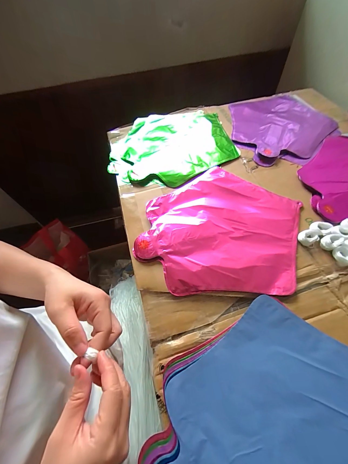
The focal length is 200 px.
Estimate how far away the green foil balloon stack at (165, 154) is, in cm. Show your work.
Opposite edges: (107, 165), (239, 151)
True size ≈ 28.9 cm
Apparent size = √((239 − 107)² + (165 − 151)²) = 133 px
Depth = focal length × true size / apparent size = 200 × 28.9 / 133 = 43.5 cm
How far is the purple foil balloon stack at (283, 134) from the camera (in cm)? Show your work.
Opposite edges: (231, 135), (338, 127)
True size ≈ 24.6 cm
Apparent size = √((338 − 231)² + (135 − 127)²) = 107 px
Depth = focal length × true size / apparent size = 200 × 24.6 / 107 = 46.0 cm
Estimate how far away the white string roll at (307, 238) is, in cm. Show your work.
Opposite edges: (297, 238), (319, 238)
True size ≈ 3.3 cm
Apparent size = 319 − 297 = 22 px
Depth = focal length × true size / apparent size = 200 × 3.3 / 22 = 30.0 cm
